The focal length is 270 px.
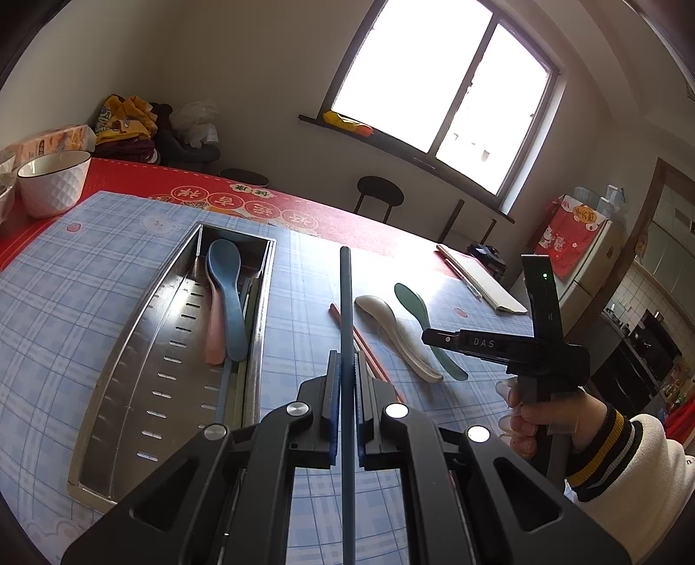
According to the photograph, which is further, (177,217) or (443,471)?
(177,217)

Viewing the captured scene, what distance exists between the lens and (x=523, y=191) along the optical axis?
1.499 metres

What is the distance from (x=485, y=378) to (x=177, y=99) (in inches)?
59.13

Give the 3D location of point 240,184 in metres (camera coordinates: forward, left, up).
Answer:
(0.534, 0.235, 0.234)

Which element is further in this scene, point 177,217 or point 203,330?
point 177,217

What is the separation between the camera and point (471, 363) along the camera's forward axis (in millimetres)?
319

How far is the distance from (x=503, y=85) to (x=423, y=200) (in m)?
1.093

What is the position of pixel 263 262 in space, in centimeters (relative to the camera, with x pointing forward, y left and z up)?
(27.0, 8.6, 2.8)

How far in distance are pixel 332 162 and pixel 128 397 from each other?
1300mm

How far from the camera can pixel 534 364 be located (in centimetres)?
16.0

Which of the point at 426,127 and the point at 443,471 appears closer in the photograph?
the point at 443,471

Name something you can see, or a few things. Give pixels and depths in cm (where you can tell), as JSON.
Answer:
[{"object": "blue chopstick", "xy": [346, 313]}, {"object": "white bowl", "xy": [52, 183]}, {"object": "steel utensil tray", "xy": [130, 348]}, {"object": "pink spoon", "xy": [214, 335], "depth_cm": 18.5}, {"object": "blue spoon", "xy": [228, 296], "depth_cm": 21.3}]

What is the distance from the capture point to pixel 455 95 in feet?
3.921

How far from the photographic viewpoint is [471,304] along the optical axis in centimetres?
48.1

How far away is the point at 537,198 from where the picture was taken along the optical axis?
152.9 cm

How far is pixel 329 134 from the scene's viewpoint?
113.5 centimetres

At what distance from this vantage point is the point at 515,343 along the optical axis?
172 millimetres

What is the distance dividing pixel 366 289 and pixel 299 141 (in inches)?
41.83
